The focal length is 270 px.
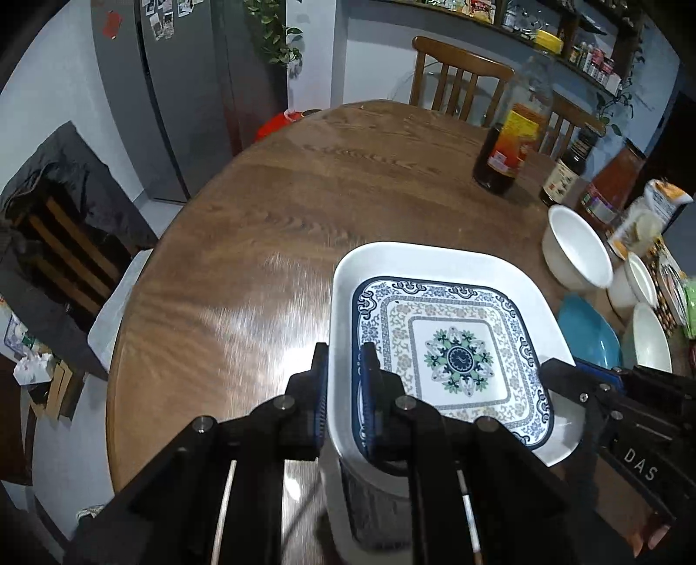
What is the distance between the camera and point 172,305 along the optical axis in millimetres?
201

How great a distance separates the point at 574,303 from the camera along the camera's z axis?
0.210 m

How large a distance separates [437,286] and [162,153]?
1444 mm

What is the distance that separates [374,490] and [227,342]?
0.153 metres

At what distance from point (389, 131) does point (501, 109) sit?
42.60 inches

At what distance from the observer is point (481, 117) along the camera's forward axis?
0.995m

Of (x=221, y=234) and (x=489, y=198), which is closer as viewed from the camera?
(x=221, y=234)

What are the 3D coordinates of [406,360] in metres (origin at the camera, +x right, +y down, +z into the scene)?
(0.030, 0.040, 0.134)

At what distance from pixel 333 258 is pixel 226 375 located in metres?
0.135

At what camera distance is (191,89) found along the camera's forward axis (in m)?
0.680

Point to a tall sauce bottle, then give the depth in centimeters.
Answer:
(509, 147), 25.2 centimeters

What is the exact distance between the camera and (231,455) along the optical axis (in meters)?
0.066

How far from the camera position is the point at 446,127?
0.419 m

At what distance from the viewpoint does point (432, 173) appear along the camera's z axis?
324mm

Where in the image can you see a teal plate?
(587, 334)

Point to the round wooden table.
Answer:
[304, 226]

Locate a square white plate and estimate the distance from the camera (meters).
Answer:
(452, 356), 0.138 meters

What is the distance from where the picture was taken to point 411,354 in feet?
0.447

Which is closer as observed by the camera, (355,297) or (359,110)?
(355,297)

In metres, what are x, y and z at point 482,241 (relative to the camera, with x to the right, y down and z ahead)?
(0.147, -0.047, 0.266)

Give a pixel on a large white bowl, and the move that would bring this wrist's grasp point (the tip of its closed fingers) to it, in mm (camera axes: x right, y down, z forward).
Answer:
(573, 247), offset (301, -83, 131)

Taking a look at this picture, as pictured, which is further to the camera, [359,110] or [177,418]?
[359,110]
